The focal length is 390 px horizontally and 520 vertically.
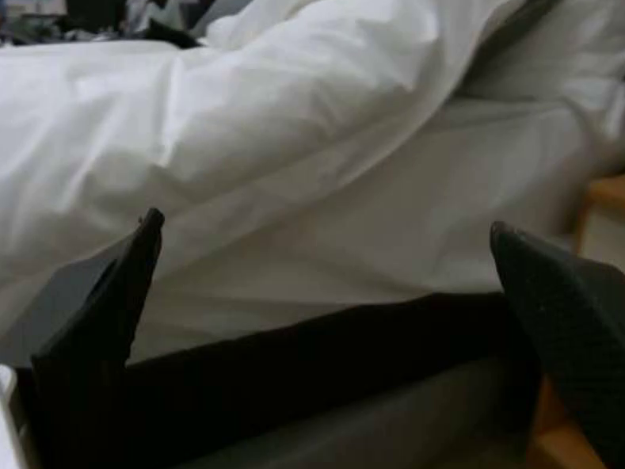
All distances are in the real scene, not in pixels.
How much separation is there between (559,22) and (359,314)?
52.7 cm

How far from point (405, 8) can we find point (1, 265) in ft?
1.538

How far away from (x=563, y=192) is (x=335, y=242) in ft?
1.381

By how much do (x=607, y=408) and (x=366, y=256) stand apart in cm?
41.7

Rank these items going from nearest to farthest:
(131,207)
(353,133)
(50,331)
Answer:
(50,331)
(131,207)
(353,133)

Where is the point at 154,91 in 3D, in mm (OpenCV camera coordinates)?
(-145, -99, 352)

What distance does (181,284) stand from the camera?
38.0 centimetres

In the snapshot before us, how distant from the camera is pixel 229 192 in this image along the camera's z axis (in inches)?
14.12

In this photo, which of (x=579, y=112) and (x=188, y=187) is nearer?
(x=188, y=187)

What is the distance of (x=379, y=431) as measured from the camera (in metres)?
0.600

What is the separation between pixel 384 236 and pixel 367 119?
12.7 centimetres

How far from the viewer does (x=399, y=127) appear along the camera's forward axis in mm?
459

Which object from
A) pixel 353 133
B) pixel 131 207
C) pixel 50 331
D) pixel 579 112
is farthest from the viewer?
pixel 579 112

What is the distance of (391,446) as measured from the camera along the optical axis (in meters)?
0.627

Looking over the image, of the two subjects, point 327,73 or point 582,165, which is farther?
point 582,165

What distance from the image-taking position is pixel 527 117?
23.60 inches

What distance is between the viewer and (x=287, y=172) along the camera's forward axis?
0.393 meters

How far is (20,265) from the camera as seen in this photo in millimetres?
290

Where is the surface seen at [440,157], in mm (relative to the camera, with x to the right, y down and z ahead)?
(174, -79, 535)

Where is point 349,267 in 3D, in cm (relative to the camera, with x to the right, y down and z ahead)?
(4.7, 3.1, 49.2)

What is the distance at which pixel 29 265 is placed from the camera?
29.2cm

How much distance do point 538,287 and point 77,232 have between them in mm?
316
